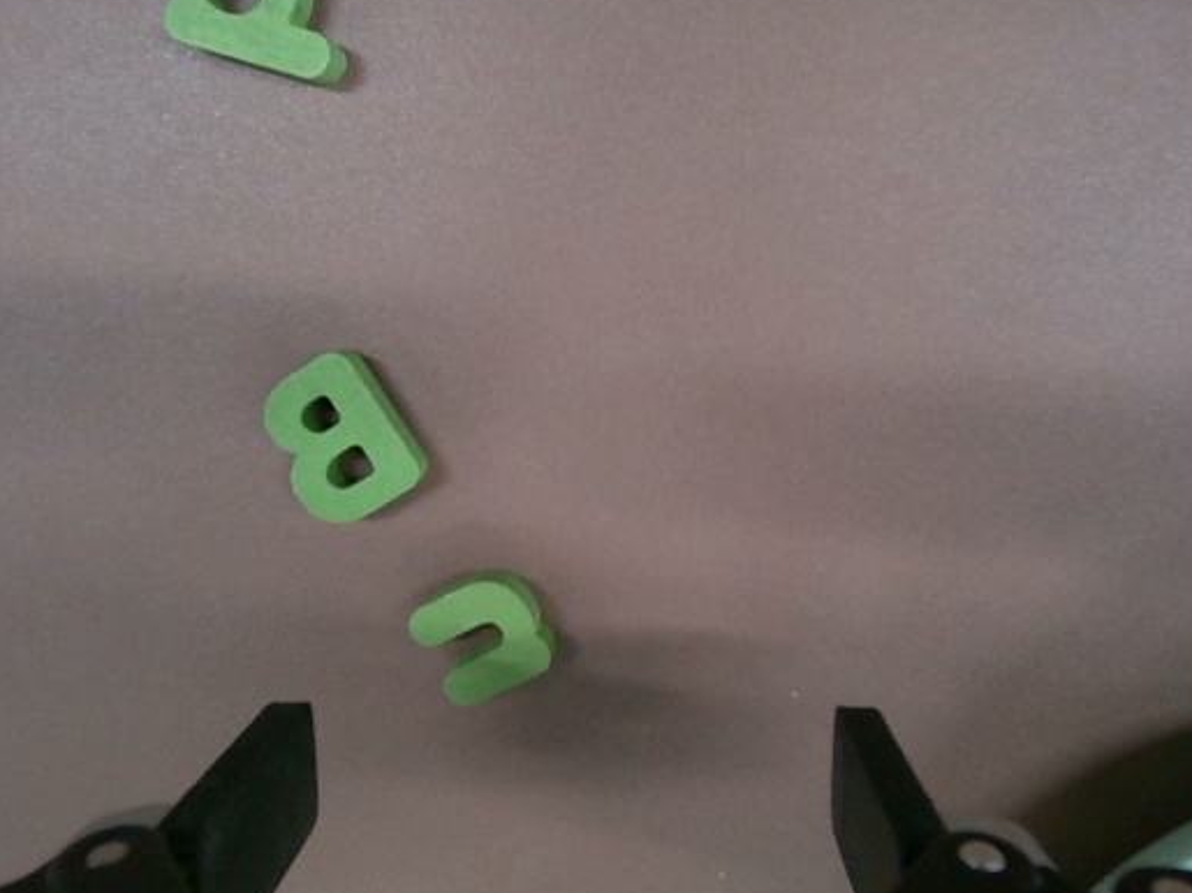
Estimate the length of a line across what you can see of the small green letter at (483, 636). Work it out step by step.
Physical size ≈ 2.3 cm
Opposite edges: (458, 586), (508, 687)
Size in pixels = sqrt((508 - 458)^2 + (687 - 586)^2) = 113 px
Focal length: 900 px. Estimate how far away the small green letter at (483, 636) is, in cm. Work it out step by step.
Depth = focal length * physical size / size in pixels = 900 * 2.3 / 113 = 18.3 cm
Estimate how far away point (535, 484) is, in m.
0.184
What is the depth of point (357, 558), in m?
0.189
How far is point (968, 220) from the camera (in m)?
0.171
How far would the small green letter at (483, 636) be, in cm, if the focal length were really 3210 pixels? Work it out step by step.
Depth = focal length * physical size / size in pixels = 3210 * 2.3 / 113 = 65.3 cm
